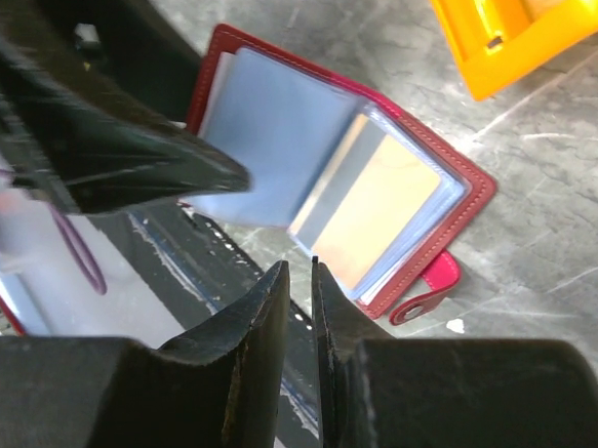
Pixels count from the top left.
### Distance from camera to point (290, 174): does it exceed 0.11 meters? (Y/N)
Y

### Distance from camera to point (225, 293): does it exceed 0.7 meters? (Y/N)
N

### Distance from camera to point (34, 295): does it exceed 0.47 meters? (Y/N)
Y

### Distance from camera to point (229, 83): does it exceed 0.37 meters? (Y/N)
N

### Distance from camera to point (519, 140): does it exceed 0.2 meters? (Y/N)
N

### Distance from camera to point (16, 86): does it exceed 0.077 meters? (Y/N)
Y

